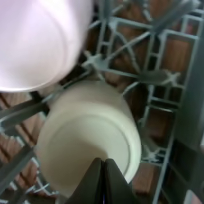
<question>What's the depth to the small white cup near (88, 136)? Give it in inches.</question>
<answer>Approximately 4.1 inches.</answer>
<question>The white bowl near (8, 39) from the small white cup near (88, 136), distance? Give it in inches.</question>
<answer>2.8 inches or so.</answer>
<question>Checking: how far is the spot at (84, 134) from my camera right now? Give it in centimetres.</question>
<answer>10.3 centimetres, roughly.</answer>
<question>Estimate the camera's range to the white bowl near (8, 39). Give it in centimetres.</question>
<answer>Estimated at 10.6 centimetres.</answer>
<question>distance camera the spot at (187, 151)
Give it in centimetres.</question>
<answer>18.1 centimetres, roughly.</answer>
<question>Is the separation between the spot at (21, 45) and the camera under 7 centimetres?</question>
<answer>No</answer>
